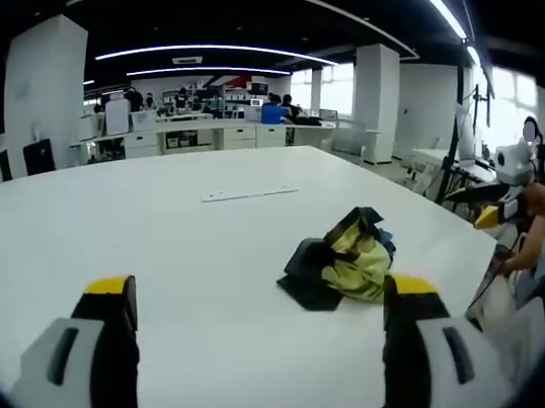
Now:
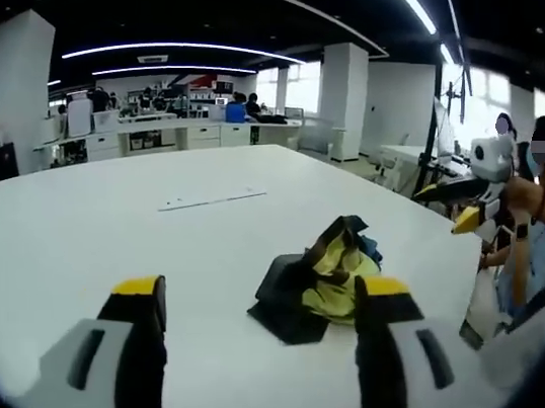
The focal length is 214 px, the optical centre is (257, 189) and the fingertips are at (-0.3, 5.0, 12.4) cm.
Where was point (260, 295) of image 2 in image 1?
[288, 270]
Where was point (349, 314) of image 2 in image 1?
[359, 288]
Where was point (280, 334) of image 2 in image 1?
[301, 301]
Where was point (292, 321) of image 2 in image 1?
[311, 292]
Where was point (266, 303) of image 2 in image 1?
[294, 276]
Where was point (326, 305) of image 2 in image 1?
[341, 279]
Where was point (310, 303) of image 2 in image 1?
[328, 277]
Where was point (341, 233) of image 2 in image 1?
[357, 221]
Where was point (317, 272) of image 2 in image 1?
[334, 251]
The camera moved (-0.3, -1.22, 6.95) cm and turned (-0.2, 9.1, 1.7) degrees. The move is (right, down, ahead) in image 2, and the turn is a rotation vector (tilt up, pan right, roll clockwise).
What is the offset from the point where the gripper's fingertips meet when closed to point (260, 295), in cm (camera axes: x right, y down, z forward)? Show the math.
Same point in image 1: (288, 270)
Lens distortion: too large to triangulate
Depth by eye ≈ 24.8 cm
Right of the camera ≈ 0.3 cm
Down from the camera ≈ 13.5 cm
From the fingertips = (right, down, depth) − fingertips = (0.3, 13.5, 24.8) − (-0.3, 5.0, 12.4) = (0.6, 8.5, 12.4) cm
Would the fingertips close on that exact spot? no
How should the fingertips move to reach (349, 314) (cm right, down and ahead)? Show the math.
Same point in image 1: (359, 288)
Lens distortion: too large to triangulate
Depth by eye ≈ 21.1 cm
Right of the camera ≈ 11.2 cm
Down from the camera ≈ 15.3 cm
From the fingertips = (right, down, depth) − fingertips = (11.2, 15.3, 21.1) − (-0.3, 5.0, 12.4) = (11.5, 10.3, 8.7) cm
Would the fingertips close on that exact spot? no
